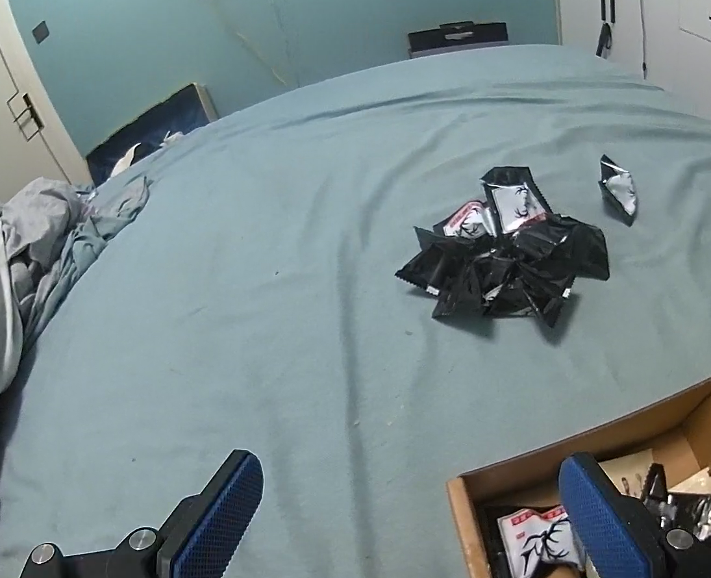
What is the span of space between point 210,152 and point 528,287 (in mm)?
680

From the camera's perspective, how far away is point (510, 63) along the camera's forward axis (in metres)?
0.703

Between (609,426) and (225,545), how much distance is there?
17.6cm

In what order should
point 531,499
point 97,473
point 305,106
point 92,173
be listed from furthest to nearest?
point 92,173, point 305,106, point 97,473, point 531,499

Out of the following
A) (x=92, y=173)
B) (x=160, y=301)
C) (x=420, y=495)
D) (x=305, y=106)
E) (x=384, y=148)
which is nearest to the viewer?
(x=420, y=495)

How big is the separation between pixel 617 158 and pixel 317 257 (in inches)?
14.71

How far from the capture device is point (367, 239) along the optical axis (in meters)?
0.393

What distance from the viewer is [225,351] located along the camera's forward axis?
1.124ft

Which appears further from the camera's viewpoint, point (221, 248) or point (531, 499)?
point (221, 248)

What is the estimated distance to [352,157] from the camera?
1.730 feet

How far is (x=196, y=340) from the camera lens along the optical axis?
364mm

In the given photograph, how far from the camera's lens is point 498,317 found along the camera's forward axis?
29.0 centimetres

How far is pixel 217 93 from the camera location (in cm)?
158.3

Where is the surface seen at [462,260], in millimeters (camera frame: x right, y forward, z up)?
(84, 310, 24)

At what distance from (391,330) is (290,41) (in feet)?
5.337

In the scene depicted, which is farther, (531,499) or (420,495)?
(420,495)

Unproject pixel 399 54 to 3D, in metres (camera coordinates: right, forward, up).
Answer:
(0.151, 1.541, 1.033)

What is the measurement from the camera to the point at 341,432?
25.9 cm

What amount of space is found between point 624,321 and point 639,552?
0.252 meters

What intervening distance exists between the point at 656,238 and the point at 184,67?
182.6 cm

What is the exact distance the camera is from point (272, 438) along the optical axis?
270 millimetres

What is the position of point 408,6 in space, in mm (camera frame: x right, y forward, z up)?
(167, 1387, 1208)
